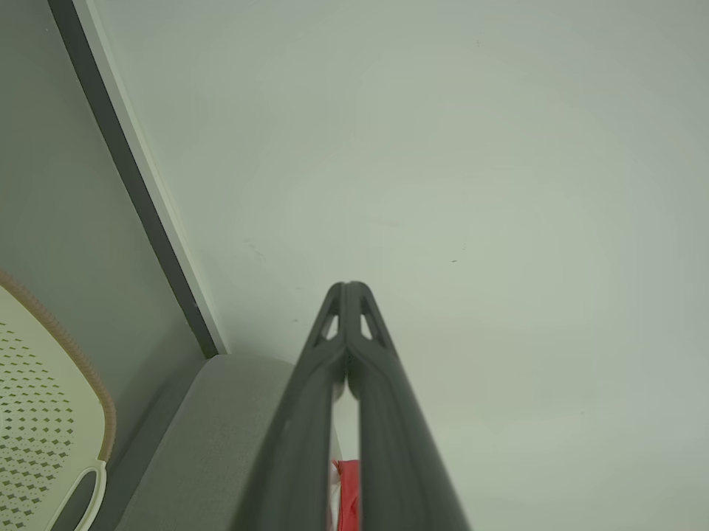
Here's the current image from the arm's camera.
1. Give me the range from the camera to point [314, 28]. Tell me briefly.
Its depth is about 0.513 m.
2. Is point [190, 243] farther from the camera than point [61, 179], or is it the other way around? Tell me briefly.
That's point [190, 243].
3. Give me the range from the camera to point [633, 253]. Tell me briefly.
Roughly 0.643 m from the viewpoint.
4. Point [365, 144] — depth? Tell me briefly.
Roughly 0.586 m.
